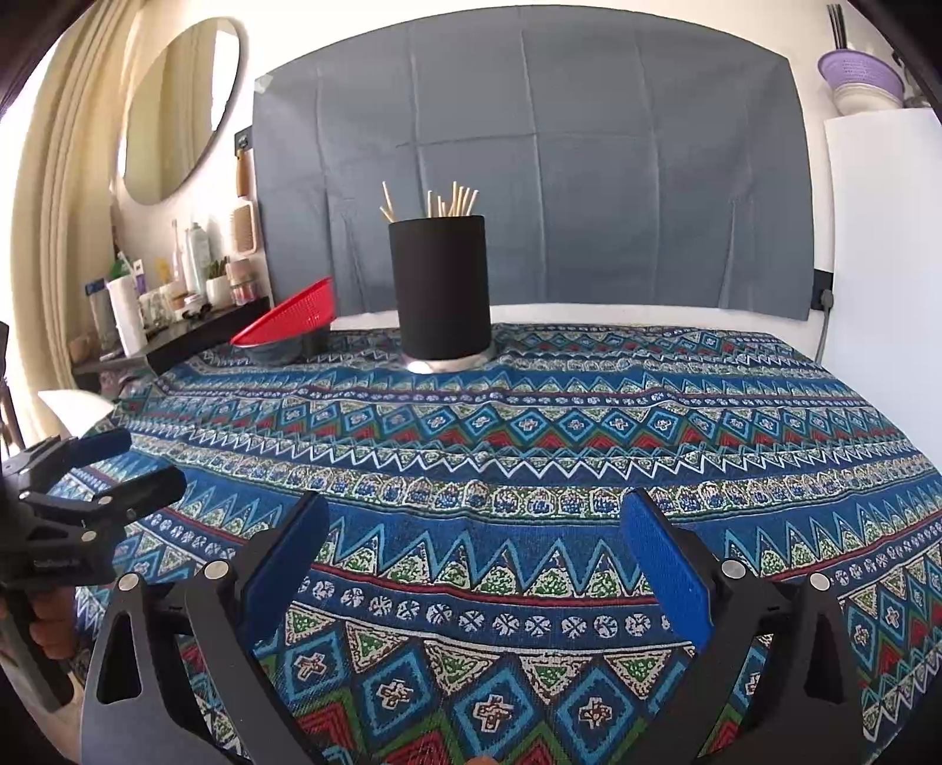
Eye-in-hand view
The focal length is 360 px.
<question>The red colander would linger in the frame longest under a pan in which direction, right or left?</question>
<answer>left</answer>
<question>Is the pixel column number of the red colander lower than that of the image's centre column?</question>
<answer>yes</answer>
